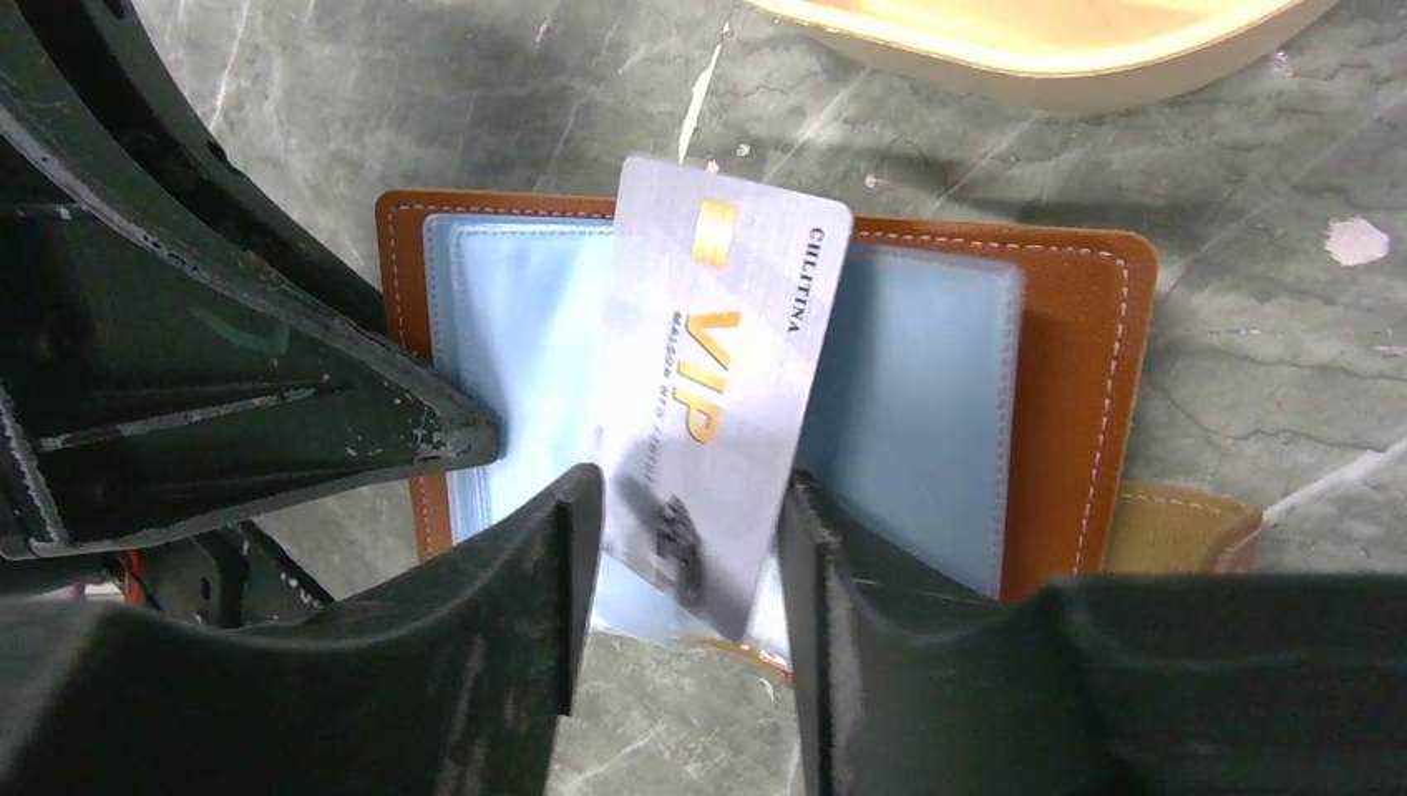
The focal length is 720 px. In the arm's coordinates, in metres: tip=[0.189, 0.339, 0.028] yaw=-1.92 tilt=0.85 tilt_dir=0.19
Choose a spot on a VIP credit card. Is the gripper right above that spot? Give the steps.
VIP credit card: at (730, 244)
Spot straight below the gripper: (689, 484)
Error right in the image ≈ 0.018 m
Error up in the image ≈ 0.048 m
Image right, in the arm's axes = (cos(yaw), sin(yaw)) = (cos(-1.92), sin(-1.92)) = (-0.342, -0.940)
Image up, in the arm's axes = (-sin(yaw), cos(yaw)) = (0.940, -0.342)
Move = error right × image right + error up × image up = 0.018 × (-0.342, -0.940) + 0.048 × (0.940, -0.342) = (0.039, -0.033) m
Target = tip + move = (0.189, 0.339) + (0.039, -0.033) = (0.228, 0.306) m
Length of the move = √(0.039² + (-0.033)²) = 0.051 m
Lined up (within 0.02 m)? 0.051 ≥ 0.02, so no
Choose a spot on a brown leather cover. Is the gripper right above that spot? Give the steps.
Brown leather cover: at (1092, 266)
Spot straight below the gripper: (689, 484)
Error right in the image ≈ 0.071 m
Error up in the image ≈ 0.044 m
Image right, in the arm's axes = (cos(yaw), sin(yaw)) = (cos(-1.92), sin(-1.92)) = (-0.342, -0.940)
Image up, in the arm's axes = (-sin(yaw), cos(yaw)) = (0.940, -0.342)
Move = error right × image right + error up × image up = 0.071 × (-0.342, -0.940) + 0.044 × (0.940, -0.342) = (0.017, -0.082) m
Target = tip + move = (0.189, 0.339) + (0.017, -0.082) = (0.206, 0.257) m
Length of the move = √(0.017² + (-0.082)²) = 0.084 m
Lined up (within 0.02 m)? 0.084 ≥ 0.02, so no
